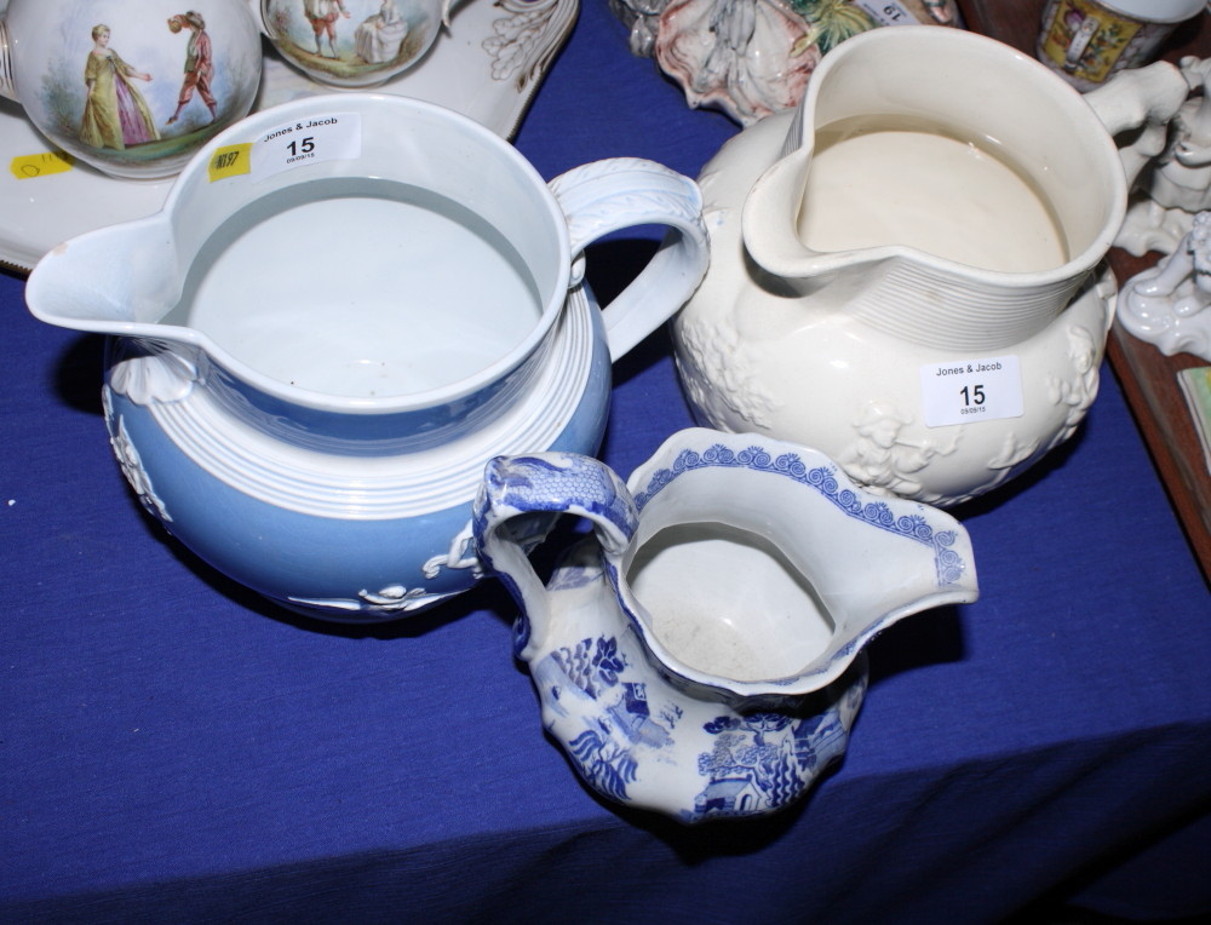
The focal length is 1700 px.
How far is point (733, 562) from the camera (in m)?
0.711
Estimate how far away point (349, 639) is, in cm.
70.8
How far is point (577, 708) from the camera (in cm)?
62.8
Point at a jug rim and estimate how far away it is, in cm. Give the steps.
Location: (245, 367)
Opposite edges: (32, 270), (569, 256)
Size in pixels = sqrt((569 - 32)**2 + (270 - 256)**2) = 537 px
Physical size ~ 17.4 cm
Distance from the camera = focal length * physical size / size in pixels = 1700 * 17.4 / 537 = 55.1 cm
